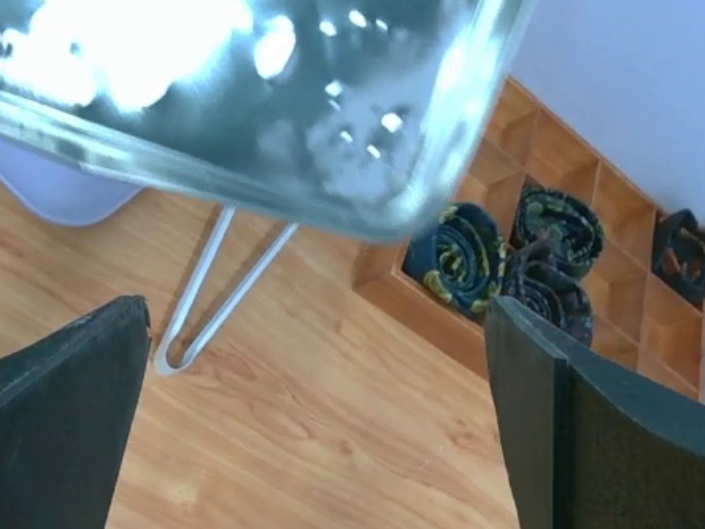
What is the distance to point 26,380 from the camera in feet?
0.313

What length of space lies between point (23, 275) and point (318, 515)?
0.234 m

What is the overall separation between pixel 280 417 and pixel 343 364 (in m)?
0.064

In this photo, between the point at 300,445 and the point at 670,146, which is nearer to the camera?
the point at 300,445

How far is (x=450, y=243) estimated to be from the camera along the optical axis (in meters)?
0.526

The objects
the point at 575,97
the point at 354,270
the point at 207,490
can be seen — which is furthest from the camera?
the point at 575,97

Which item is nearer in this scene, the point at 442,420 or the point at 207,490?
the point at 207,490

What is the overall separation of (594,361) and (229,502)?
0.353 m

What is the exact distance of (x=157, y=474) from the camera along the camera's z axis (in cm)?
39.7

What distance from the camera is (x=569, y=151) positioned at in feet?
2.195

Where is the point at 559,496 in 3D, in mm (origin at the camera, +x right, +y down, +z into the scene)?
(30, 34, 103)

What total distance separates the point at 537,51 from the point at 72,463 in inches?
22.78

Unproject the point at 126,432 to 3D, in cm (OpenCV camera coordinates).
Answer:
(-4.6, 3.4, 13.8)

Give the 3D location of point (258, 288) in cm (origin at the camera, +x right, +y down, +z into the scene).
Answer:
(-6.5, 1.6, 47.0)

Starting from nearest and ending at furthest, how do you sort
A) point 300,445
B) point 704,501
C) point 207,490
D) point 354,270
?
1. point 704,501
2. point 207,490
3. point 300,445
4. point 354,270

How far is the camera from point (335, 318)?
498 mm

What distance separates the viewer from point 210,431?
1.383 ft

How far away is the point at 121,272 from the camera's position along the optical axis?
0.420 m

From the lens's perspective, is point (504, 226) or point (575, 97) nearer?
point (504, 226)

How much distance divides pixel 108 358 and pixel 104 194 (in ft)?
1.060

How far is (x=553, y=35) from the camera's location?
58.4cm

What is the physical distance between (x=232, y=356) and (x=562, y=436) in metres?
0.361

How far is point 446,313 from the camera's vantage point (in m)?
0.492
